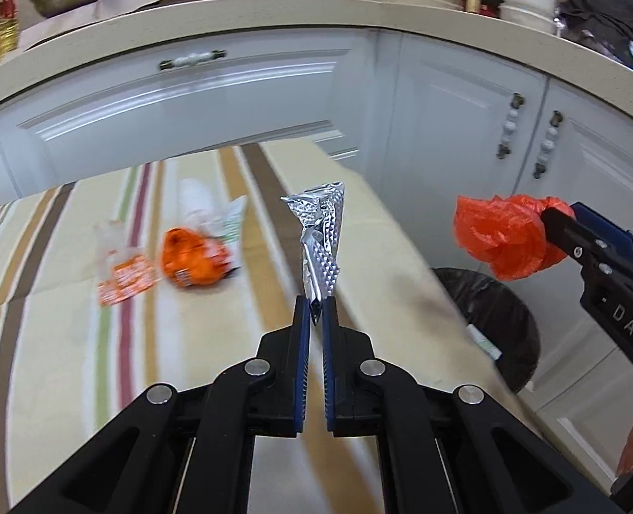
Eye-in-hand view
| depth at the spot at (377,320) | 218 millimetres |
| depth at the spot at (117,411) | 156 millimetres |
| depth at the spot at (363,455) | 151 millimetres |
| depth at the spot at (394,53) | 574 millimetres |
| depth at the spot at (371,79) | 654 millimetres |
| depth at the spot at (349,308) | 225 millimetres |
